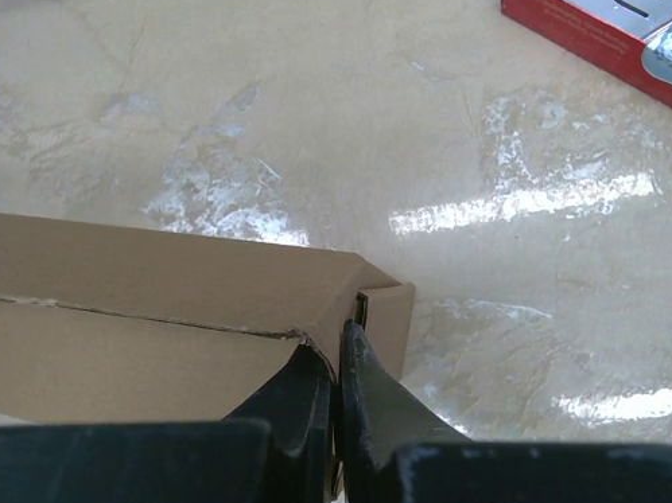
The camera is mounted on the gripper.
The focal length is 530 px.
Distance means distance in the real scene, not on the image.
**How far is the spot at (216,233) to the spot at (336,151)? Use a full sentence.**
The spot at (216,233) and the spot at (336,151) sit about 9.7 cm from each other.

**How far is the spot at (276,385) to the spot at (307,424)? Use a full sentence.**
The spot at (276,385) and the spot at (307,424) sit about 2.0 cm from each other.

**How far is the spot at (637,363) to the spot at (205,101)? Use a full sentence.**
The spot at (637,363) and the spot at (205,101) sit about 31.7 cm from each other.

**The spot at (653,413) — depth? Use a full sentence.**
The picture puts the spot at (653,413) at a depth of 29.3 cm.

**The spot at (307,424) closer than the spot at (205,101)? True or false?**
True.

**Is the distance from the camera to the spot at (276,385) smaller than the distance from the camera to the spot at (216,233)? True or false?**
True.

